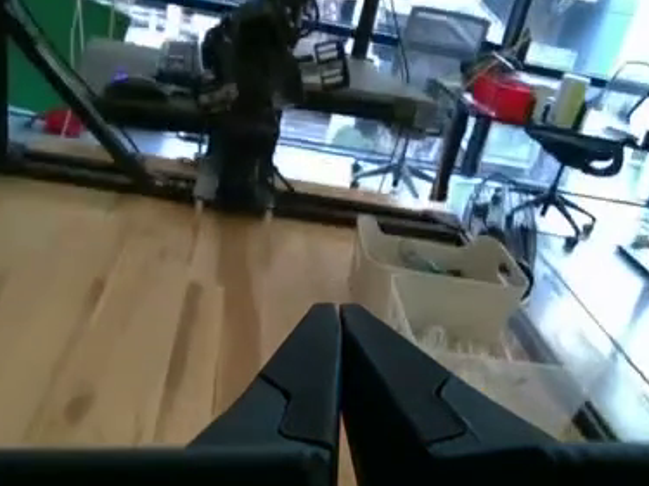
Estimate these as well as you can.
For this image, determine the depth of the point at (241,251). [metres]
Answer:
Around 0.745m
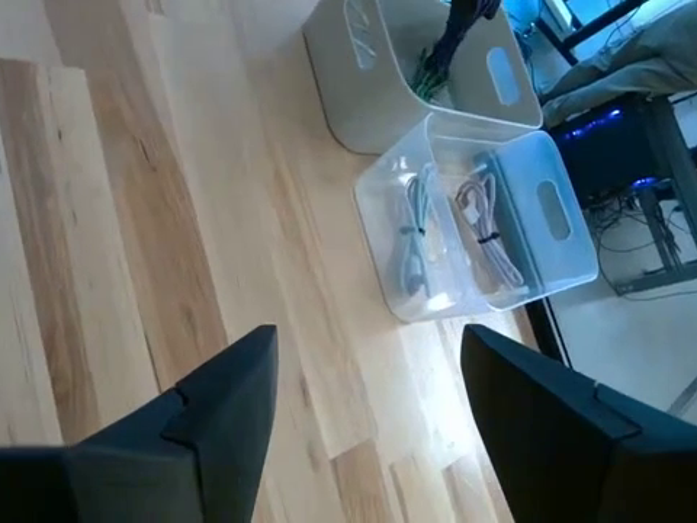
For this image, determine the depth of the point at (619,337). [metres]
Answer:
Around 2.607m
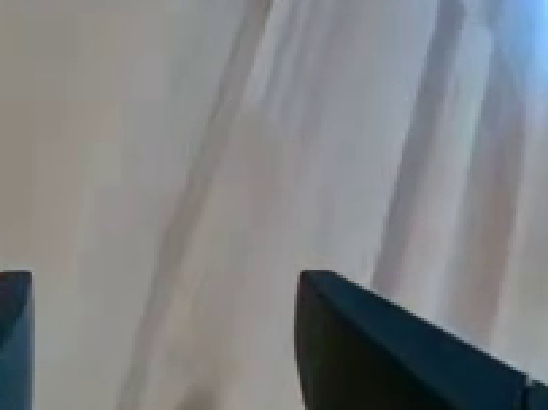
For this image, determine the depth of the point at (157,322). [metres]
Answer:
Around 0.259m
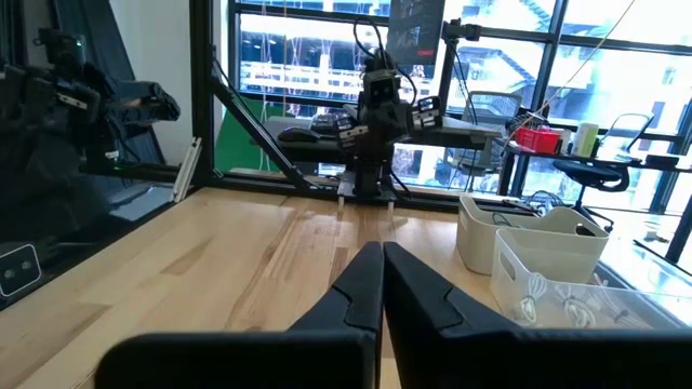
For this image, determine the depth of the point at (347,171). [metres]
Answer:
Around 0.899m
